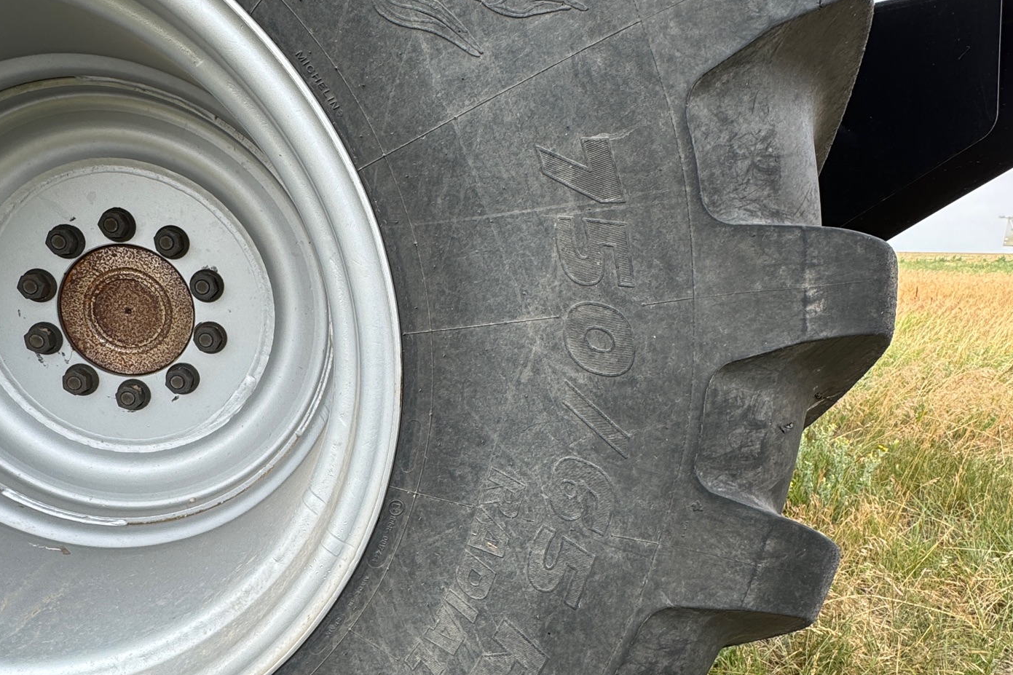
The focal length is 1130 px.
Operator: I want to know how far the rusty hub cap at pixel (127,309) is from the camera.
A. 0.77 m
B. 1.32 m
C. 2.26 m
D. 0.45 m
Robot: B
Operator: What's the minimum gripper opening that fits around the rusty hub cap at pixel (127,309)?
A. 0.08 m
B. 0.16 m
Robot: B
